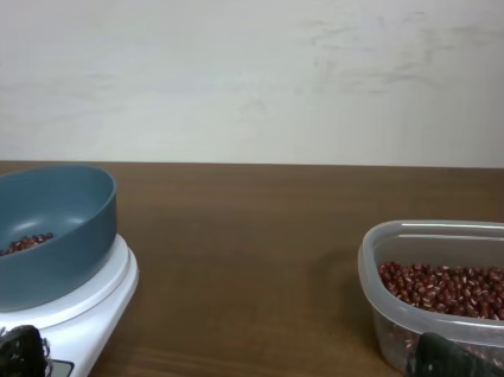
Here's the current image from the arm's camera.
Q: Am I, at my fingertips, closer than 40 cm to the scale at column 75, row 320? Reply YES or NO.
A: YES
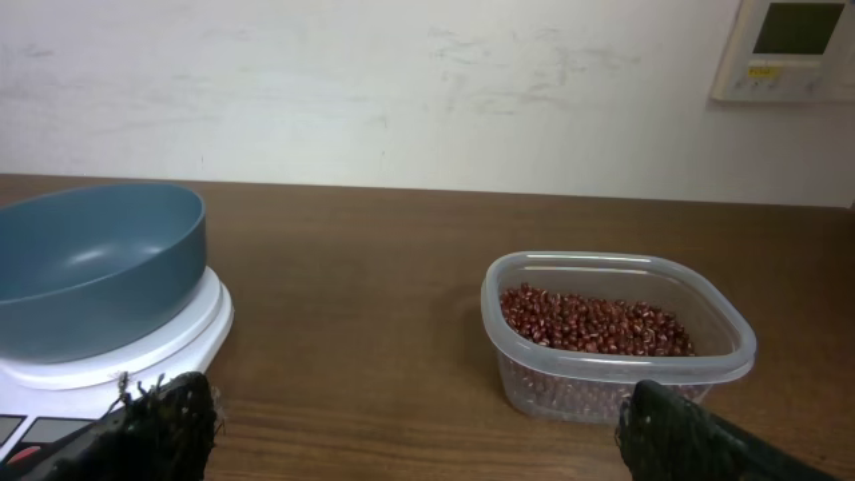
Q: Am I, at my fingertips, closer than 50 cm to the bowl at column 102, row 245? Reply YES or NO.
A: YES
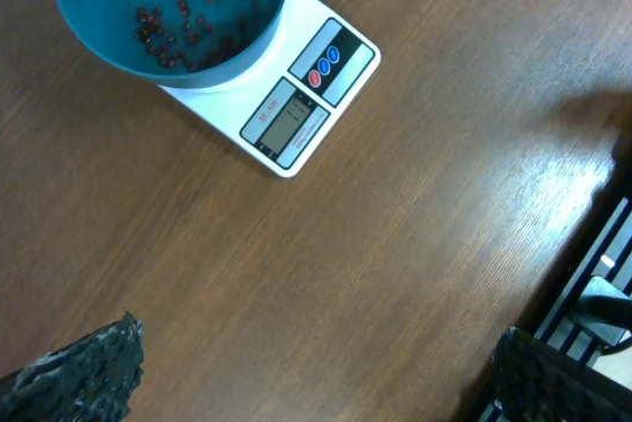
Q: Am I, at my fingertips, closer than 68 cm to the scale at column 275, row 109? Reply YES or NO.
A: YES
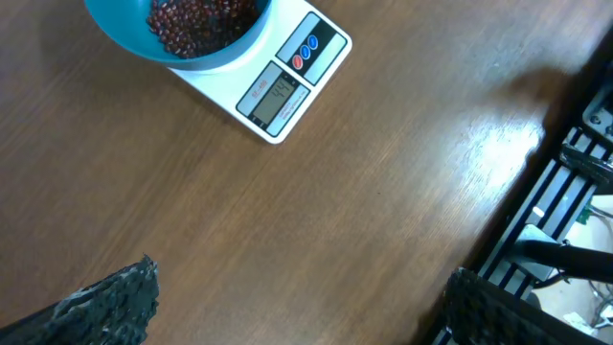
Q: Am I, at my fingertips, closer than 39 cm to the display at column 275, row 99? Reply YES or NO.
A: YES
